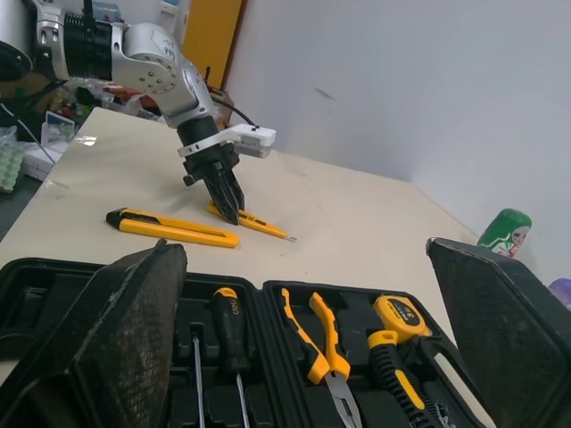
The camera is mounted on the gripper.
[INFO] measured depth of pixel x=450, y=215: 85 centimetres.
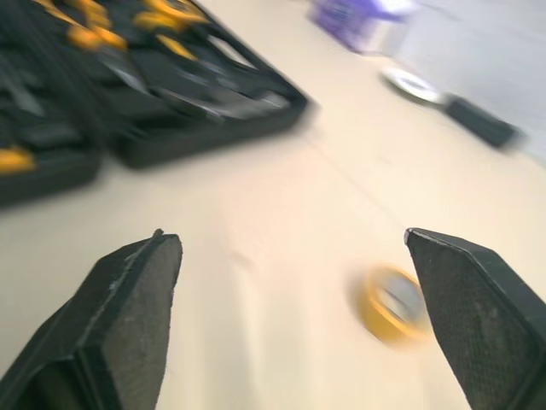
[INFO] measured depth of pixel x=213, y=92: 29 centimetres.
